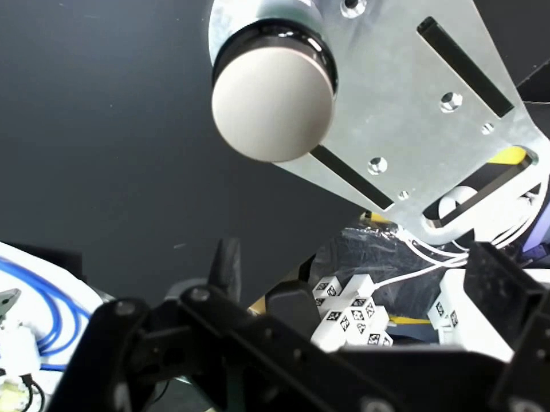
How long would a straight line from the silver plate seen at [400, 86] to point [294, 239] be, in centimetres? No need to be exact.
About 18 cm, straight-line.
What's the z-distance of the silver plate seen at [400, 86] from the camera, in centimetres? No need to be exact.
Roughly 29 cm from the viewpoint.
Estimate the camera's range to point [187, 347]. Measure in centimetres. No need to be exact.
Looks like 11 cm.
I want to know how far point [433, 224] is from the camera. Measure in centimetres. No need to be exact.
Estimated at 38 cm.
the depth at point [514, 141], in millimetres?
Roughly 318 mm from the viewpoint.
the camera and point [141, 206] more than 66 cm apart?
No.
